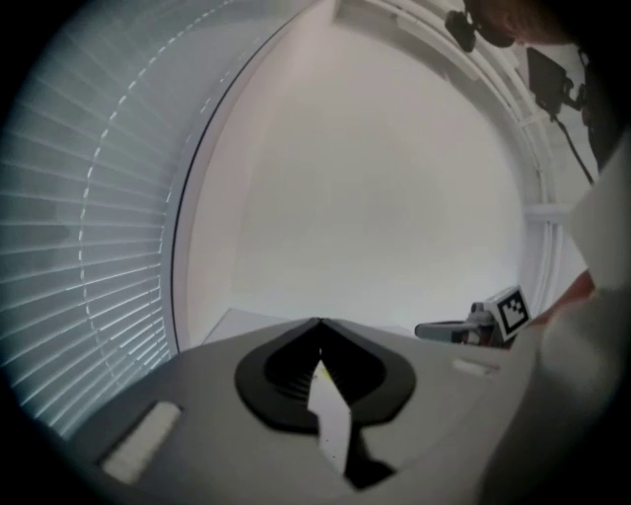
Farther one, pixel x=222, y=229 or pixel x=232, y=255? pixel x=232, y=255
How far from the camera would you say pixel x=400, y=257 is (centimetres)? 59.8
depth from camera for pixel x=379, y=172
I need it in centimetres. 54.0
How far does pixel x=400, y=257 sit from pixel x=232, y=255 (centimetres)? 67.6
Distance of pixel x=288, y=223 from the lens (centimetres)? 52.4
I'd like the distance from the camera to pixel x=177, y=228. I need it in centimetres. 23.6
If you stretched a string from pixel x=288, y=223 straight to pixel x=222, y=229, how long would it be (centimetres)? 22.1
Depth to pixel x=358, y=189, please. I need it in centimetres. 53.9
